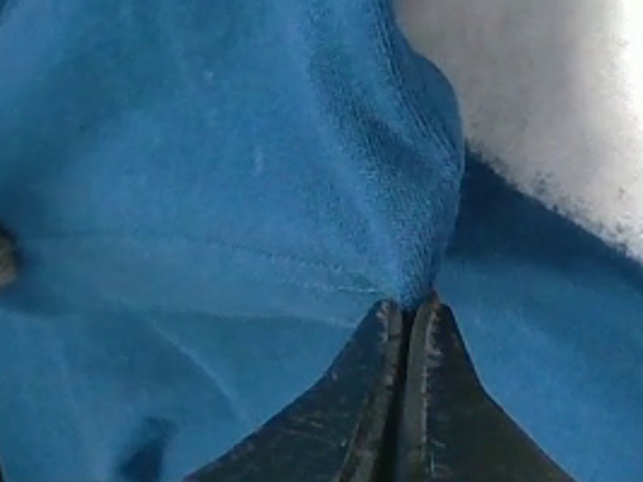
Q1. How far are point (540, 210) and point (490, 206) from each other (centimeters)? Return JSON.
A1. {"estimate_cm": 1.1}

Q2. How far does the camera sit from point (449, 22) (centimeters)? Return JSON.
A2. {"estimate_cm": 16.4}

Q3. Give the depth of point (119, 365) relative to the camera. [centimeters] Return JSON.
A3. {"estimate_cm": 28.5}

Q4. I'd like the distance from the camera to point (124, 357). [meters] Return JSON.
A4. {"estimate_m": 0.283}

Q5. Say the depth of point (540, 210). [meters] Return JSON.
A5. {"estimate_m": 0.168}

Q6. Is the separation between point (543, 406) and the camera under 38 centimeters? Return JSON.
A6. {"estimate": true}

